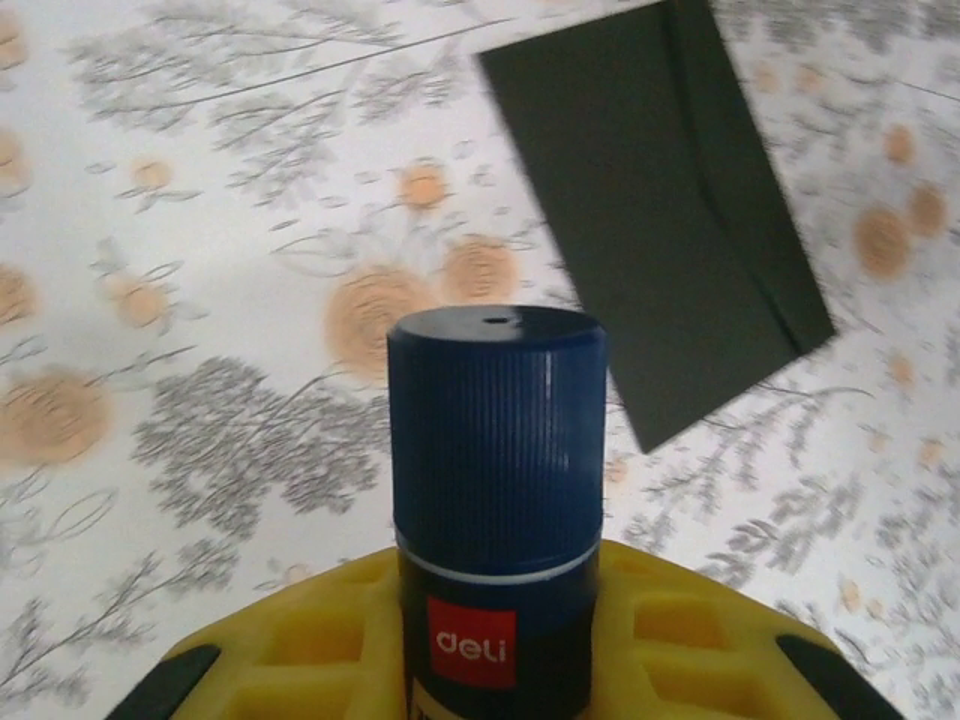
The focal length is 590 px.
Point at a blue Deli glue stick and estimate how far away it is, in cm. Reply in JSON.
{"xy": [498, 386], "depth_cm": 5.6}
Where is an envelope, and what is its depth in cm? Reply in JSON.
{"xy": [624, 111], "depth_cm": 24.8}
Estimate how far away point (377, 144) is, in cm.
21.3
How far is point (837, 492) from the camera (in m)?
0.282
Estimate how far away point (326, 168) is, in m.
0.207
